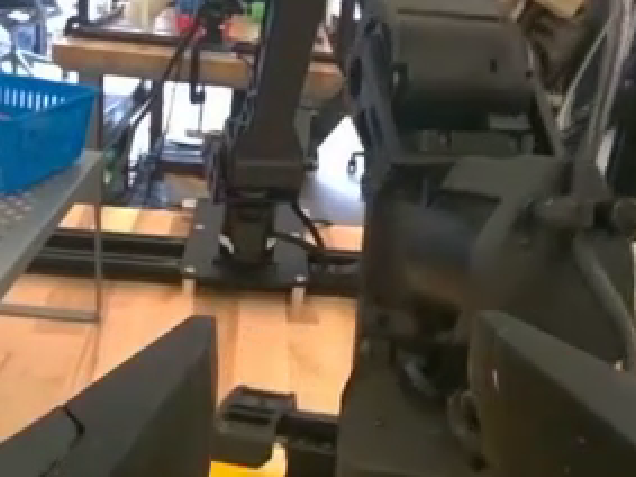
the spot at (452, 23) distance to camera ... 303 mm
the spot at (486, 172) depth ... 252 mm
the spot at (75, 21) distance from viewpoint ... 2022 mm
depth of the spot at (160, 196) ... 2708 mm
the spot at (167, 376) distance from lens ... 81 mm
